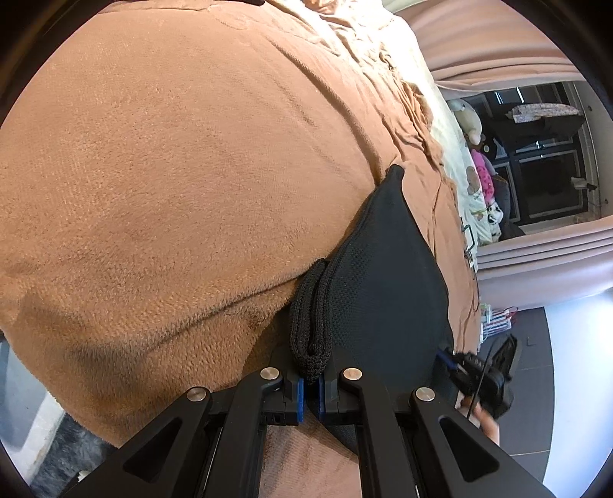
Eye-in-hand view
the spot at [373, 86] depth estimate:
0.415 metres
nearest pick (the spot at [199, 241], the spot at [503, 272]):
The spot at [199, 241]
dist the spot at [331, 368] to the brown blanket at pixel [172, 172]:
0.111 metres
